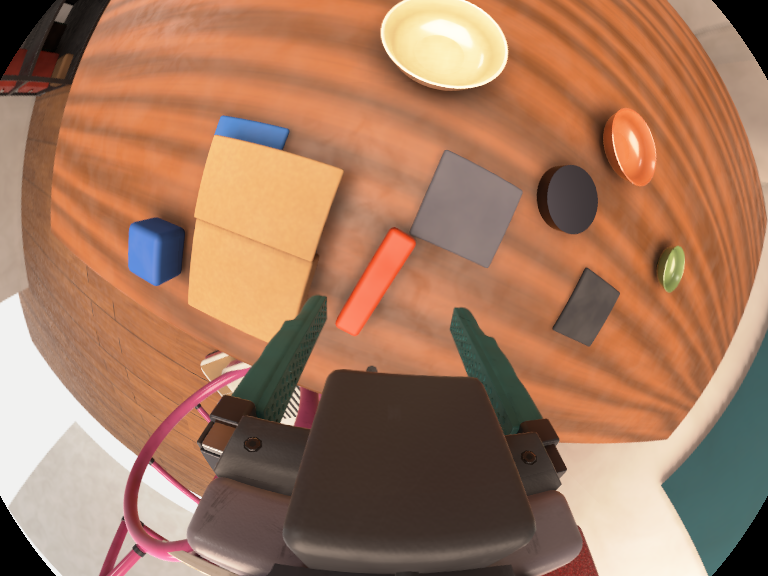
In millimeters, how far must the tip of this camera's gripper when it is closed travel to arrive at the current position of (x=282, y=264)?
110

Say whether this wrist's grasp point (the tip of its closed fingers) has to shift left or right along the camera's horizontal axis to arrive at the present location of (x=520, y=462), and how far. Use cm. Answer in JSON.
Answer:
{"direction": "right", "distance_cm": 3.0}

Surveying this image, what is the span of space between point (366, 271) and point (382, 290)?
2.2 centimetres

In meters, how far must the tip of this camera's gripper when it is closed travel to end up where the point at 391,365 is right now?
0.135

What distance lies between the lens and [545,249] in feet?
0.766

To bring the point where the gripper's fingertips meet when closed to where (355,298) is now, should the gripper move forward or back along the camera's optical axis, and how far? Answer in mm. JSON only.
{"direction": "forward", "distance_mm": 69}

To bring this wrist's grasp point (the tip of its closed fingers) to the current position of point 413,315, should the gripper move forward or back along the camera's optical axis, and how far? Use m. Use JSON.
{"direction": "forward", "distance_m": 0.093}

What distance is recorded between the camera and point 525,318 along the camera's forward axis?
0.261 metres

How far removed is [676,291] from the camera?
9.58 inches

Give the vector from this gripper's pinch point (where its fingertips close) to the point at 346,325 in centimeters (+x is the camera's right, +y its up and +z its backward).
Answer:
(-3.9, -1.9, -7.9)

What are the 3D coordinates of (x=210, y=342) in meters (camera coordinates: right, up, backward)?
(-0.223, -0.070, -0.282)

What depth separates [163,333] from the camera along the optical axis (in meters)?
1.181

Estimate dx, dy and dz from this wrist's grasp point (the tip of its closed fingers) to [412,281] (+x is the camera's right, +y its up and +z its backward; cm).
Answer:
(2.3, 2.3, -8.1)

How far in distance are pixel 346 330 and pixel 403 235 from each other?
0.104 meters

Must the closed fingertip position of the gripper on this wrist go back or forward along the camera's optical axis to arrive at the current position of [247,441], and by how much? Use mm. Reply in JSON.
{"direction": "back", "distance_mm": 119}

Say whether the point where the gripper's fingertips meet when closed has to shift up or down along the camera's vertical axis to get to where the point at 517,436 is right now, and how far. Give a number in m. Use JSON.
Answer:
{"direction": "down", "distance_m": 0.023}

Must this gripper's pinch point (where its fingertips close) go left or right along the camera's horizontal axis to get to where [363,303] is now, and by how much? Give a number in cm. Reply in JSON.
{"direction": "left", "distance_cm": 2.2}

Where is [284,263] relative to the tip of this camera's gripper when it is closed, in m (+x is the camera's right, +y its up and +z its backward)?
(-0.090, 0.038, -0.048)

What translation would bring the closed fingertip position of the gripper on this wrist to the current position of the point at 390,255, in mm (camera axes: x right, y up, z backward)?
(2, 44, -54)

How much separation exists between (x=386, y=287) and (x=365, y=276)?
0.021m
